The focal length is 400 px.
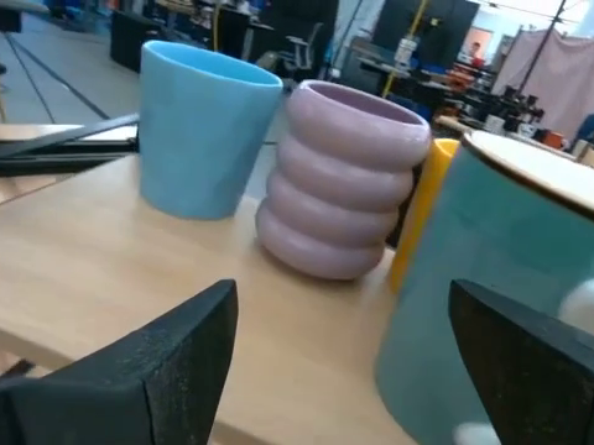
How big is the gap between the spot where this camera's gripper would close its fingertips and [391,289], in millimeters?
168

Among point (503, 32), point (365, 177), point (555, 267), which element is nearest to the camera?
point (555, 267)

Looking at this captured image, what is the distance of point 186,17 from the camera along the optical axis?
15.405 feet

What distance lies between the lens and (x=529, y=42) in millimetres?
3086

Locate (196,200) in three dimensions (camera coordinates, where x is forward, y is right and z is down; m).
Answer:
(0.265, -0.066, -0.014)

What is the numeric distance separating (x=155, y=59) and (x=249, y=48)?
5233 millimetres

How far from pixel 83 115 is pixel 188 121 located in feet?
10.527

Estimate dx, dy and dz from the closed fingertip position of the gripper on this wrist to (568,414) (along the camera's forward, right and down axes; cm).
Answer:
(-4.5, 3.0, 1.2)

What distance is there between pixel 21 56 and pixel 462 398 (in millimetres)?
4721

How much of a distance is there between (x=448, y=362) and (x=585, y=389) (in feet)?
0.326

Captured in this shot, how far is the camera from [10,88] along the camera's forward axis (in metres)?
3.036

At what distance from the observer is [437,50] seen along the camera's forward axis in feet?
8.532

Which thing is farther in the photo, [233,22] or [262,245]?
[233,22]

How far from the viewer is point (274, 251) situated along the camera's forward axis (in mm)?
247

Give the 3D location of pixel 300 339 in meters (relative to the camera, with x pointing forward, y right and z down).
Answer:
(0.204, 0.002, 0.060)

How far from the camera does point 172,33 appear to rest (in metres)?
4.660

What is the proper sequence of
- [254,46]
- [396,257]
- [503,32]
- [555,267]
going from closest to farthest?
1. [555,267]
2. [396,257]
3. [503,32]
4. [254,46]

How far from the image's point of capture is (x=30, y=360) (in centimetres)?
16.3

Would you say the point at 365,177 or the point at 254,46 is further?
the point at 254,46

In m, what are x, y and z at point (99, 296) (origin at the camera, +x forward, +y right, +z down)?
(0.191, -0.093, 0.035)

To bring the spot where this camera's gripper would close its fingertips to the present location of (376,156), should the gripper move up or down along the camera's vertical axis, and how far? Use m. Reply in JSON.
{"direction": "up", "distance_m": 0.054}

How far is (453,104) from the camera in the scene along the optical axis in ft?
9.531

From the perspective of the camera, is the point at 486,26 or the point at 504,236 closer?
the point at 504,236

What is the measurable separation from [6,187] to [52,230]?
36.3cm

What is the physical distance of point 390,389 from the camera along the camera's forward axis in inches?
7.04

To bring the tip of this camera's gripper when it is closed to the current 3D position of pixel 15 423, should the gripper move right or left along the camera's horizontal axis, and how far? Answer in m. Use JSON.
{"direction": "left", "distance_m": 0.039}

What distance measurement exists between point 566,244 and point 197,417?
116mm
